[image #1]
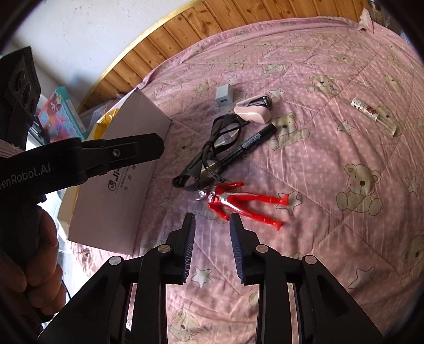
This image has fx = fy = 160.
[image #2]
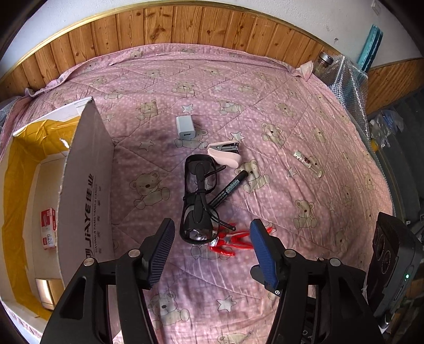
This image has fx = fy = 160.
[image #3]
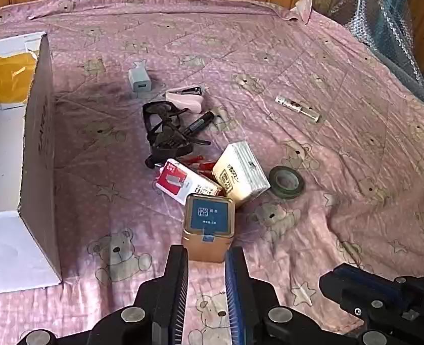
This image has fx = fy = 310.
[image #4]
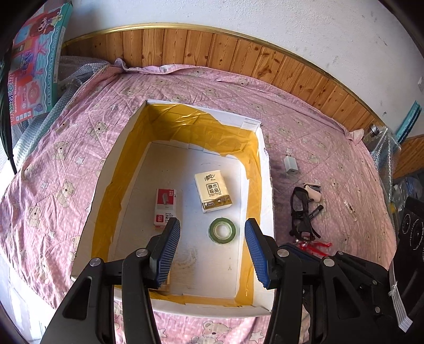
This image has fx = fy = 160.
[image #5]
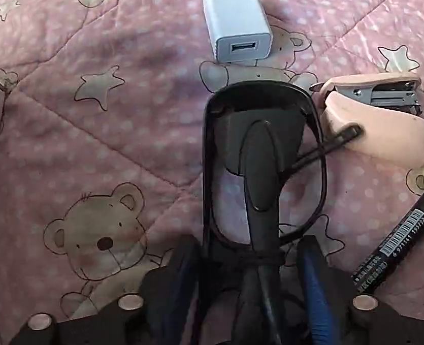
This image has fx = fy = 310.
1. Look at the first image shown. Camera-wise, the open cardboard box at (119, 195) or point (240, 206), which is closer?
Point (240, 206).
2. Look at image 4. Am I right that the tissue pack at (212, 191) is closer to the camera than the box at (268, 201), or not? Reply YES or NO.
NO.
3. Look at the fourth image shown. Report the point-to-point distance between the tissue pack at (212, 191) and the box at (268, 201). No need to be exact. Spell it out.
One hundred eighteen millimetres.
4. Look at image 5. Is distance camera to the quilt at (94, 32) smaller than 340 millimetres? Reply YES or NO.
YES.
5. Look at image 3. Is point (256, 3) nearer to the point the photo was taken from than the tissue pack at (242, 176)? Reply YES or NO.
NO.
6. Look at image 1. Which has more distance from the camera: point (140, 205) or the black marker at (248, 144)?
Point (140, 205).
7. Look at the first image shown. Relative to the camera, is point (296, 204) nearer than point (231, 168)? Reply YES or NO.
YES.
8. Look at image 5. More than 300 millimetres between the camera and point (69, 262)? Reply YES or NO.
NO.
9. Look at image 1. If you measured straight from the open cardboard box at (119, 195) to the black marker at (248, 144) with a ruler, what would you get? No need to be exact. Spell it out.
Two hundred sixteen millimetres.
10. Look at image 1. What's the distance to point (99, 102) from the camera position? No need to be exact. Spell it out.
Eight hundred three millimetres.
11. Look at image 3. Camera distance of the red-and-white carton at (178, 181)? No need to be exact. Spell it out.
Three hundred forty-four millimetres.
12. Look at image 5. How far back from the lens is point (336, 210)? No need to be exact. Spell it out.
One hundred thirty millimetres.
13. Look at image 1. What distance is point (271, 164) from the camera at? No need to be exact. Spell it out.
One hundred ninety-one millimetres.
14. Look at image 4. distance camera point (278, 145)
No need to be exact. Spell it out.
Four hundred forty-four millimetres.
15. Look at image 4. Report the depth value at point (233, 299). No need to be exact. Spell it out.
Two hundred seventeen millimetres.
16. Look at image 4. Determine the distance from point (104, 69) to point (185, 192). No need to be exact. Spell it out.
Five hundred fifty-five millimetres.
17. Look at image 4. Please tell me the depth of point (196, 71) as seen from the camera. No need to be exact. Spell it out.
Five hundred thirty-six millimetres.
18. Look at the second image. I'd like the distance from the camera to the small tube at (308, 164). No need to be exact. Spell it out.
Three hundred nine millimetres.
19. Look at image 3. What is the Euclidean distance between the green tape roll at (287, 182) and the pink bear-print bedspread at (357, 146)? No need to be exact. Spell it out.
One hundred seventy-nine millimetres.
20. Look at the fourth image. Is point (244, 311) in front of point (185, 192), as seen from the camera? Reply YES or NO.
YES.
